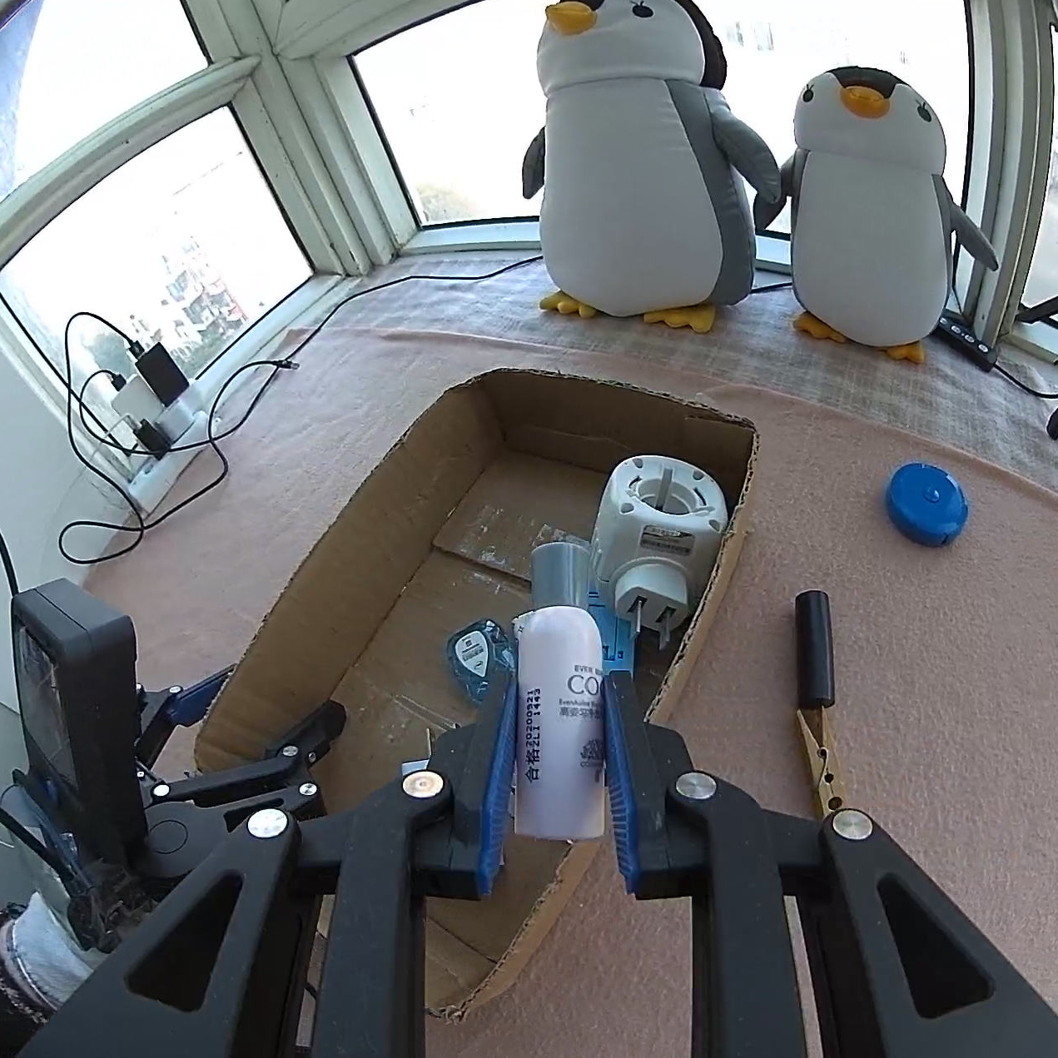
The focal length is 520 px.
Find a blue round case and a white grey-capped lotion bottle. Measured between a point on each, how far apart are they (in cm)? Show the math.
Blue round case: pixel (927, 504), depth ≈ 21.9 cm
White grey-capped lotion bottle: pixel (560, 725), depth ≈ 10.9 cm
Gap across the image ≈ 20.3 cm
Depth gap = 21.9 - 10.9 = 11.0 cm
Straight-line distance = √(gap across the image² + depth gap²) = √(20.3² + 11.0²) = 23.1 cm
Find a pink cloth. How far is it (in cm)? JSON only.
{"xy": [972, 725], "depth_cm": 16.8}
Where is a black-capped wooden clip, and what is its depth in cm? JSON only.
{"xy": [817, 675], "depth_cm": 19.0}
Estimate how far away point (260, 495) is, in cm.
36.6
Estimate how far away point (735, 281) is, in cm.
33.1
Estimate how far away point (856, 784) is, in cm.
17.3
